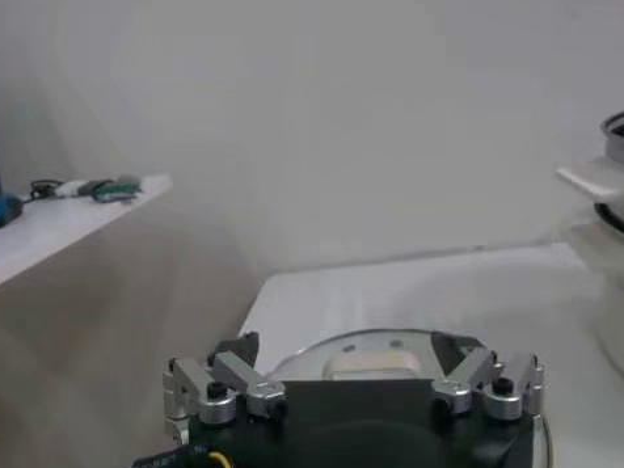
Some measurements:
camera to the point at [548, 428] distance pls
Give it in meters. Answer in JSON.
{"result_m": 0.346}
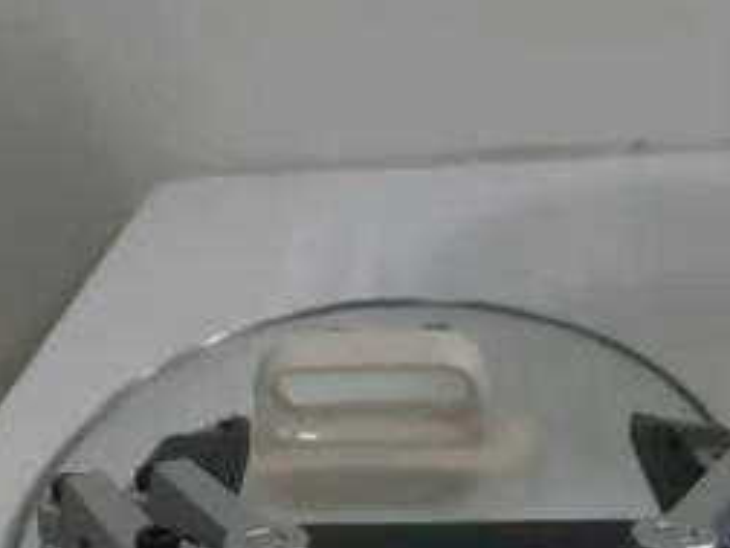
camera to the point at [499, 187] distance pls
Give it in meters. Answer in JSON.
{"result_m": 0.635}
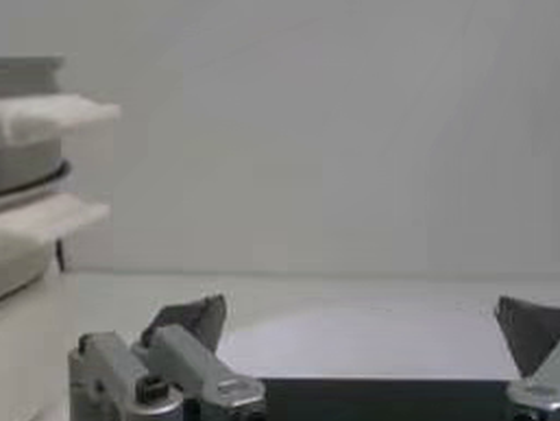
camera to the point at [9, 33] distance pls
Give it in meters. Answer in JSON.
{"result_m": 0.734}
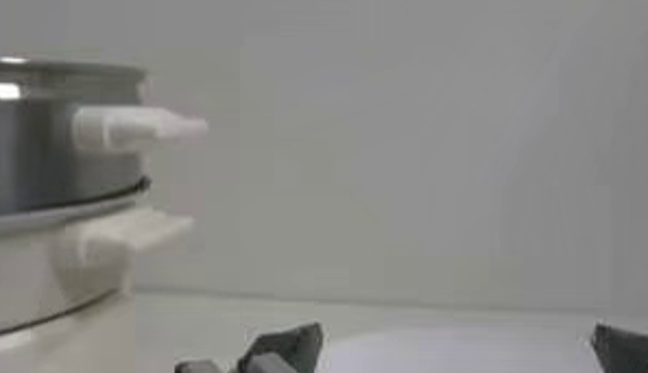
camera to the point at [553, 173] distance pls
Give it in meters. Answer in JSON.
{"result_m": 0.702}
